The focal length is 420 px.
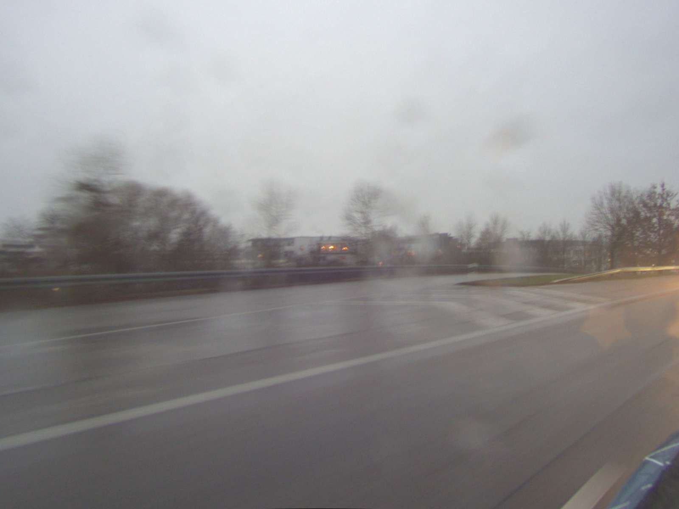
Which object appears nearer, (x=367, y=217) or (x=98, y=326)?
(x=98, y=326)

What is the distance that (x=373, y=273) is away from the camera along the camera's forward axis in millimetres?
27752

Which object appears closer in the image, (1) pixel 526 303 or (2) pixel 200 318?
(2) pixel 200 318

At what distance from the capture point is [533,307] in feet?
38.9

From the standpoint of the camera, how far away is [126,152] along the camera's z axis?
15.8 m

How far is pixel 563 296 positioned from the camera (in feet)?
50.2

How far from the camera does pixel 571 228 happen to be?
78.2m

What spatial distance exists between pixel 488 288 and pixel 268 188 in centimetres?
1271

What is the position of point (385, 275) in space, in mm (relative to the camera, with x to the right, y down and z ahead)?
(3101, 1356, 28805)

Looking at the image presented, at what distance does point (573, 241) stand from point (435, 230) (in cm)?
4926

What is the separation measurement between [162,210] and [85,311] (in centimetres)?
3015

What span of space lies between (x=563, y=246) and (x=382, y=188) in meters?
58.9

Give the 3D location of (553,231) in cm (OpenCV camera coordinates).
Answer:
(3489, -366, 7051)

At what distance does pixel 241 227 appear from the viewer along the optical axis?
81.7 ft

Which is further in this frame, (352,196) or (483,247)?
(483,247)

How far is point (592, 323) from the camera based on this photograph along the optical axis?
30.8ft

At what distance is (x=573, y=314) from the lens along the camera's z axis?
35.4 ft

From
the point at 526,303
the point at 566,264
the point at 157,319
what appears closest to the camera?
the point at 157,319

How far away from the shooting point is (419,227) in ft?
134

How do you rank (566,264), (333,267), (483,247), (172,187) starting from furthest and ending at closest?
(566,264)
(483,247)
(172,187)
(333,267)

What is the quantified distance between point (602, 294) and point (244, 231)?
17883 mm

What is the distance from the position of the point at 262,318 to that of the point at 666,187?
71538mm

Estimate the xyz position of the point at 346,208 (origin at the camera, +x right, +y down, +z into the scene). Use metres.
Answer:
(0.54, -3.43, 32.44)
